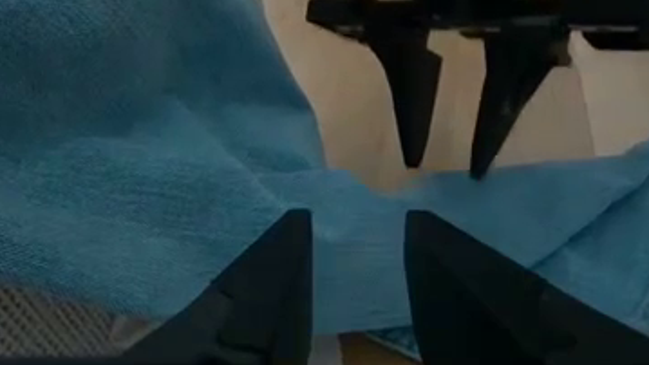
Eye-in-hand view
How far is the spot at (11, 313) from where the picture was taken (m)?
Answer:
about 0.188 meters
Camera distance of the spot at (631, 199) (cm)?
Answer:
about 30.3 centimeters
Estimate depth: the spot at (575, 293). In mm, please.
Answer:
about 277 millimeters
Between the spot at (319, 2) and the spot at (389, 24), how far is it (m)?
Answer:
about 0.047 meters
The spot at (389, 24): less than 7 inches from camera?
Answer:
nope
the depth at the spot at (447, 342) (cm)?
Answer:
about 8.7 centimeters
